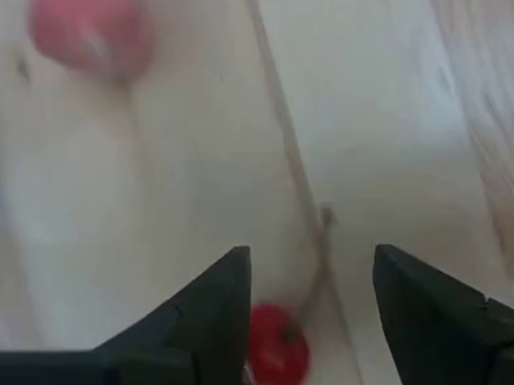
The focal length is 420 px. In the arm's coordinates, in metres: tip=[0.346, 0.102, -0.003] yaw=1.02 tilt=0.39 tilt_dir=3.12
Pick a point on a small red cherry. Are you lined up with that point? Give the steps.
Small red cherry: pixel (275, 353)
Where the gripper would land: (318, 255)
Offset right in the image ~ -0.008 m
Offset up in the image ~ -0.023 m
Image right, in the arm's axes = (cos(yaw), sin(yaw)) = (cos(1.02), sin(1.02)) = (0.523, 0.852)
Image up, in the arm's axes = (-sin(yaw), cos(yaw)) = (-0.852, 0.523)
Move = offset right * image right + offset up * image up = -0.008 * (0.523, 0.852) + (-0.023) * (-0.852, 0.523) = (0.015, -0.019) m
New position = tip + move = (0.346, 0.102) + (0.015, -0.019) = (0.361, 0.083) m
Distance to move = sqrt(0.015**2 + (-0.019)**2) = 0.024 m
Lined up (within 0.02 m)? 0.024 >= 0.02, so no
